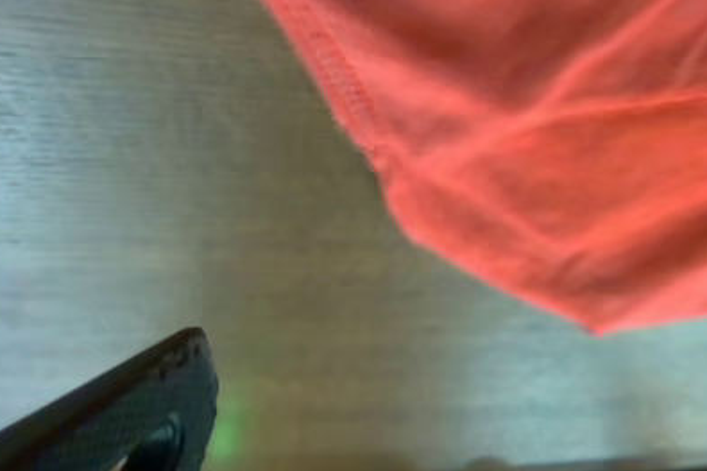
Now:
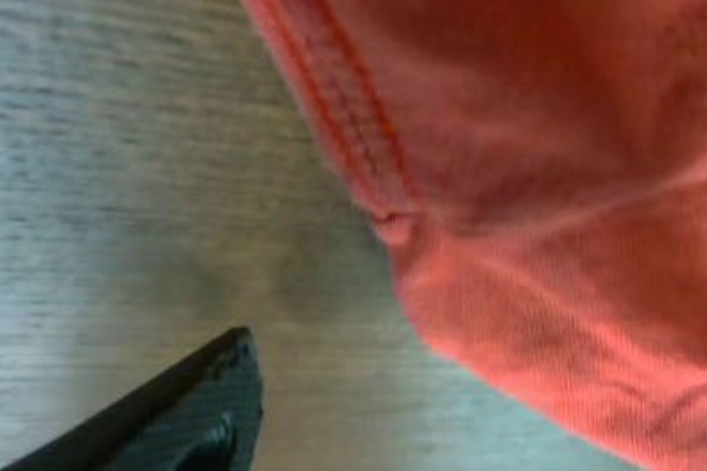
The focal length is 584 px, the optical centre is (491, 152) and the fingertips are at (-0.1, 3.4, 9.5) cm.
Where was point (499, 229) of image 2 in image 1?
[436, 154]
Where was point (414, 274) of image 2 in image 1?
[393, 186]
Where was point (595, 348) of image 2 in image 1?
[509, 230]
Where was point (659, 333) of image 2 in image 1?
[545, 218]
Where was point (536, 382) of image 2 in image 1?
[477, 256]
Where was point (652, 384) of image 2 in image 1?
[548, 252]
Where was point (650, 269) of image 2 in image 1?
[531, 177]
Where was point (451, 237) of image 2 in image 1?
[410, 160]
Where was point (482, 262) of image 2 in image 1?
[431, 176]
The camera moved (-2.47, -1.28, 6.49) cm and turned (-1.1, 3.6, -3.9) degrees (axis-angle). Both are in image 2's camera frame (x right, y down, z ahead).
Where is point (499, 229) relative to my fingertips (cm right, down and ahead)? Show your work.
Same point in image 1: (436, 154)
Lens distortion: small
Without the rotation = (436, 154) rotated by (1.1, -3.6, 3.9) degrees = (399, 138)
Disparity in x = 399 - 499 = -100 px
Pixels from centre = 399 - 491 = -92 px
Depth = (focal length · move right - pixels from centre · move ahead) / disparity = (584 · (-2.47) - (-92) · 6.49) / (-100) = (-1442.48 - (-597.08)) / (-100) = -845.4 / (-100) = 8.5 cm
Right of the camera = (x - centre x) · depth / focal length = (499 - 491) · 8.5 / 584 = 0.1 cm
Down from the camera = (y - centre y) · depth / focal length = (229 - 152) · 8.5 / 584 = 1.1 cm
From the fingertips = (right, down, depth) - fingertips = (0.1, 1.1, 8.5) - (-0.1, 3.4, 9.5) = (0.2, -2.3, -1.0) cm
Is that point where the fingertips would close? no
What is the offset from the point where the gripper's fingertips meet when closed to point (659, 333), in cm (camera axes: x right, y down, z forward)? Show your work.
Same point in image 1: (545, 218)
Lens distortion: small
Without the rotation = (545, 218) rotated by (1.1, -3.6, 3.9) degrees = (504, 209)
Disparity in x = 504 - 659 = -155 px
Pixels from centre = 504 - 491 = 13 px
Depth = (focal length · move right - pixels from centre · move ahead) / disparity = (584 · (-2.47) - 13 · 6.49) / (-155) = (-1442.48 - 84.37) / (-155) = -1526.85 / (-155) = 9.9 cm
Right of the camera = (x - centre x) · depth / focal length = (659 - 491) · 9.9 / 584 = 2.8 cm
Down from the camera = (y - centre y) · depth / focal length = (333 - 152) · 9.9 / 584 = 3.1 cm
From the fingertips = (right, down, depth) - fingertips = (2.8, 3.1, 9.9) - (-0.1, 3.4, 9.5) = (2.9, -0.3, 0.4) cm
Is that point where the fingertips would close? maybe
